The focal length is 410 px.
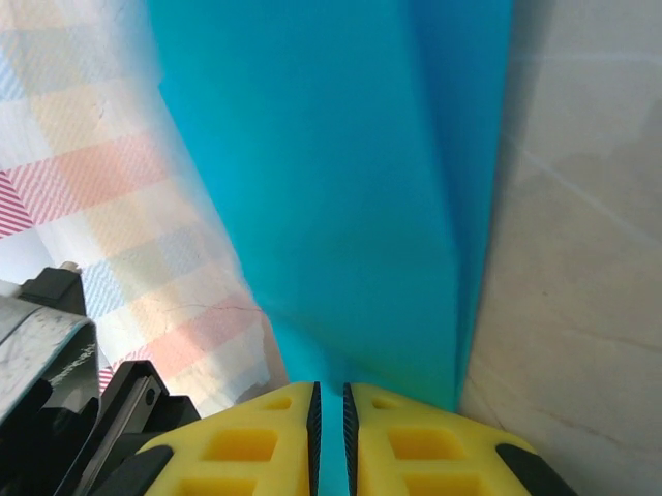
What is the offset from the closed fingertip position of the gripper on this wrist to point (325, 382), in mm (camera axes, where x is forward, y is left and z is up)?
(4, 2, 3)

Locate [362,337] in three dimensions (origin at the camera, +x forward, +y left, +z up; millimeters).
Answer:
(80, -7, -17)

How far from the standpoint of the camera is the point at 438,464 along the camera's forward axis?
5.8 cm

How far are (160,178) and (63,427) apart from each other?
7.6 centimetres

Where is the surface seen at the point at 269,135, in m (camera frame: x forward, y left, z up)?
(0.073, 0.010, 0.020)

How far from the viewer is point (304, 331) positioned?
0.307 ft

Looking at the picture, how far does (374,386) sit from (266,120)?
0.057 metres

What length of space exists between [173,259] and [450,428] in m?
0.127

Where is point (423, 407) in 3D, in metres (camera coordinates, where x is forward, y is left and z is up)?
(0.075, -0.018, -0.029)

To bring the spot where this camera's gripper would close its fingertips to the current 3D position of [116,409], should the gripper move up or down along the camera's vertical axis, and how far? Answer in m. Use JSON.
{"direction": "down", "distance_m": 0.019}

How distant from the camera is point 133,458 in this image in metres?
0.060

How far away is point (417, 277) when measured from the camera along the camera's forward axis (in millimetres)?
64

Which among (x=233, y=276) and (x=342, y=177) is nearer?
(x=342, y=177)

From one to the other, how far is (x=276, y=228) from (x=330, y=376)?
0.037 metres

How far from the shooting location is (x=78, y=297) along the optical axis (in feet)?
0.292

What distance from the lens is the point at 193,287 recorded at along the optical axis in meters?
0.158

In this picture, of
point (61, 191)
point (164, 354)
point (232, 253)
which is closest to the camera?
point (232, 253)

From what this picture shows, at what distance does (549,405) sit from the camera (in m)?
0.060

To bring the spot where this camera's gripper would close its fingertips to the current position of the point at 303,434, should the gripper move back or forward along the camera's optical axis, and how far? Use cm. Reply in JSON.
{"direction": "back", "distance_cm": 2.5}

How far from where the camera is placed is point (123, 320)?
33.6cm

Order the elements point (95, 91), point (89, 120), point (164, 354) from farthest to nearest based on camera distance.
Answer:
point (164, 354), point (89, 120), point (95, 91)

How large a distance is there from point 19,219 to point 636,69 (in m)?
0.723

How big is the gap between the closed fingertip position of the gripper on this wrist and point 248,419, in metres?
0.026

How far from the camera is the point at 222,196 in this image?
9.4 centimetres

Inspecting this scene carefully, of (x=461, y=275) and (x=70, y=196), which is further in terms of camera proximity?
(x=70, y=196)

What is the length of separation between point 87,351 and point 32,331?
20mm

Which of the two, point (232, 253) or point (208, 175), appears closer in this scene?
point (208, 175)
